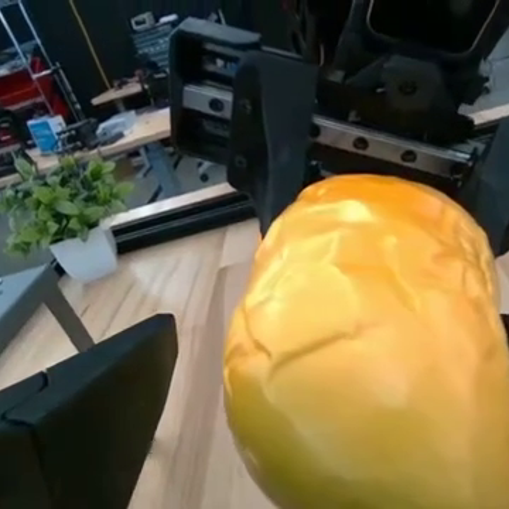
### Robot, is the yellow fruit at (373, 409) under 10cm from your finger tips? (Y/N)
Y.

